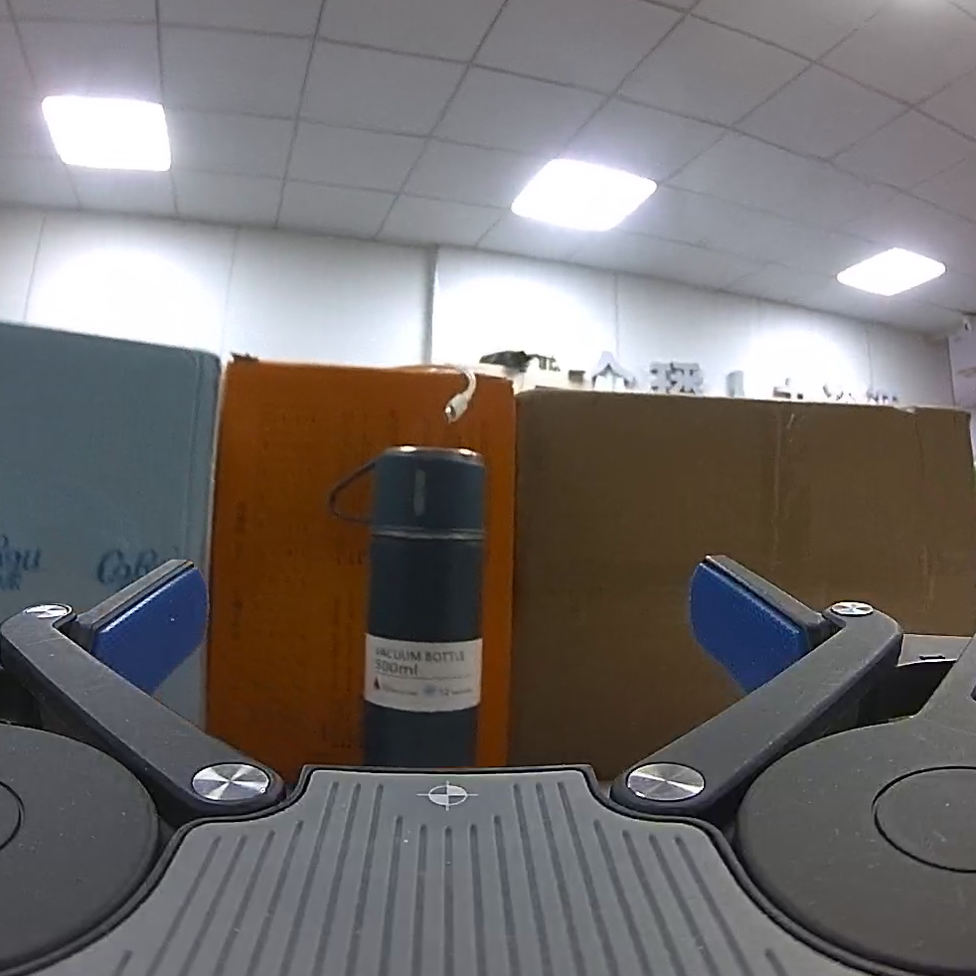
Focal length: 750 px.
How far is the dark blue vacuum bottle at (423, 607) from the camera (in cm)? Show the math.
Physical size ≈ 6.2 cm
Opposite edges: (367, 606), (482, 609)
Size in pixels = √((482 - 367)² + (609 - 606)²) = 115 px
Depth = focal length × physical size / size in pixels = 750 × 6.2 / 115 = 40.4 cm
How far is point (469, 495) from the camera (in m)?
0.403
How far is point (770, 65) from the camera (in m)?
2.455
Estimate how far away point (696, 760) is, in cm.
6.4
